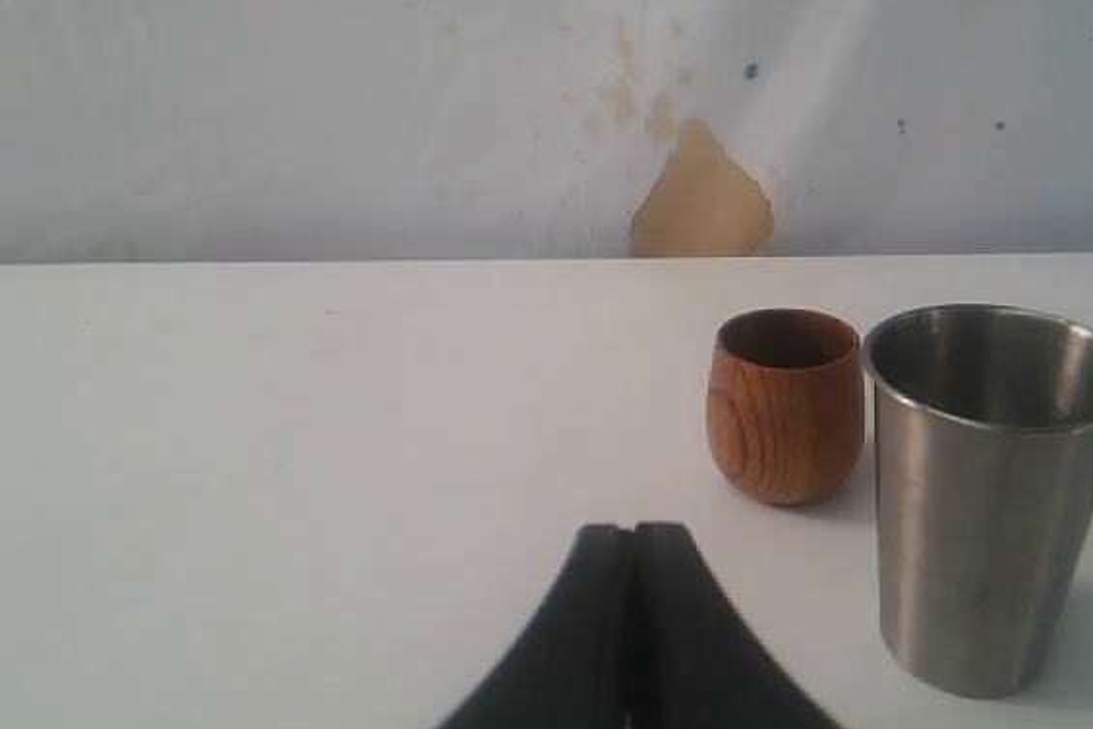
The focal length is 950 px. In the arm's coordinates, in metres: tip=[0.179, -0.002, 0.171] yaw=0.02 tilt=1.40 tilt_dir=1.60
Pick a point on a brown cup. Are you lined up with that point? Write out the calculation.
Brown cup: pixel (784, 405)
Going straight down, the gripper lands: below the image
Error right in the image: about 0.067 m
Error up in the image: about 0.247 m
Image right, in the arm's axes = (cos(yaw), sin(yaw)) = (cos(0.02), sin(0.02)) = (1.000, 0.020)
Image up, in the arm's axes = (-sin(yaw), cos(yaw)) = (-0.020, 1.000)
Move = error right * image right + error up * image up = 0.067 * (1.000, 0.020) + 0.247 * (-0.020, 1.000) = (0.062, 0.248) m
Goal = tip + move = (0.179, -0.002) + (0.062, 0.248) = (0.241, 0.246) m
Distance to move = sqrt(0.062^2 + 0.248^2) = 0.256 m
Lined up (within 0.02 m)? 0.256 >= 0.02, so no
